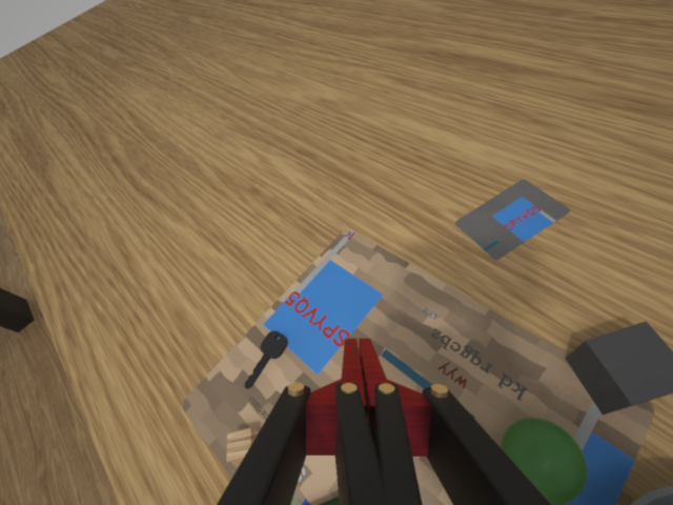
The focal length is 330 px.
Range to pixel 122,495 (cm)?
25.5
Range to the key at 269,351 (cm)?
28.7
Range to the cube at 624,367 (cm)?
19.5
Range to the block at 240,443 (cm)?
23.8
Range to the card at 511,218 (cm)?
31.0
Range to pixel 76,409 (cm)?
127.3
